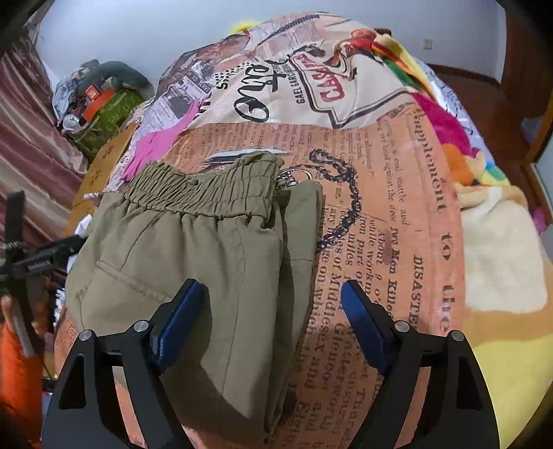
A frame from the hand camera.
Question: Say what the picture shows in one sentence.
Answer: The picture shows a black two-fingered gripper over an olive-green garment lying on a colourful patterned bed cover.

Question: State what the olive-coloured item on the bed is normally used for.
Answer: Being worn on the legs

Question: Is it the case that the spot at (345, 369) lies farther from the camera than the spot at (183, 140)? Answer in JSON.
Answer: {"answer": false}

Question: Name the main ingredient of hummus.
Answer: Chickpeas

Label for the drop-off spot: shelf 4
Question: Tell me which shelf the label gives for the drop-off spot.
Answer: The label gives shelf 4.

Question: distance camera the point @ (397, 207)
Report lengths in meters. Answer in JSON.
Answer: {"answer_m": 0.180}

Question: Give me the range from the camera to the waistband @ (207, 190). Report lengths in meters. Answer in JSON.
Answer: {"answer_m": 0.167}

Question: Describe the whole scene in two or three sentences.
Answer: A pair of olive-green shorts or trousers lies crumpled on a patterned, quilted bed cover, with two black gripper fingers reaching in from the bottom edge. The cover has patches of brown, white and pink with printed lettering, and more colourful fabric lies to the right. At the left edge, part of a hand holds a black device, and other items are piled in the upper left.

